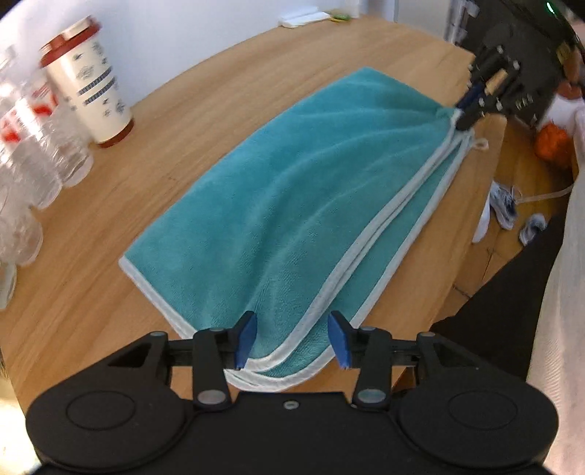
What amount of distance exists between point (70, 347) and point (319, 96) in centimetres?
35.8

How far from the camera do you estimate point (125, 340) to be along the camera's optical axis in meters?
0.174

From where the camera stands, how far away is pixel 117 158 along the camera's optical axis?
284 mm

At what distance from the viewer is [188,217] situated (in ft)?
0.687

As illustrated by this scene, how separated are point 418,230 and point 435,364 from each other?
14.2 centimetres

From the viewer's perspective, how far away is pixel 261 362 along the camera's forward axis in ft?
0.506

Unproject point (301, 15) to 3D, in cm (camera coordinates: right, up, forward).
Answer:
(1.8, 51.0, 44.0)

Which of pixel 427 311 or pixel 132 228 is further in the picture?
pixel 132 228

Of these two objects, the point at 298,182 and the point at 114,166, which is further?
the point at 114,166

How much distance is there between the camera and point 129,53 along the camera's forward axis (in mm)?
277

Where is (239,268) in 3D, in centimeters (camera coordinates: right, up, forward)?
(-3.7, -1.5, 18.7)

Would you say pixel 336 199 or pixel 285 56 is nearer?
pixel 336 199

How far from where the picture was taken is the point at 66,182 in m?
0.271

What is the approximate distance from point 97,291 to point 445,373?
0.852 ft

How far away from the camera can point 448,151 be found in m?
0.230

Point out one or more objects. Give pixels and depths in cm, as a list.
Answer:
- round wooden table (219, 91): 30.7 cm
- teal towel (311, 190): 21.2 cm
- patterned cup (91, 91): 22.4 cm

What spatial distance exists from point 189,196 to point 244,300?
0.343 ft

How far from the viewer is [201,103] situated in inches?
11.83
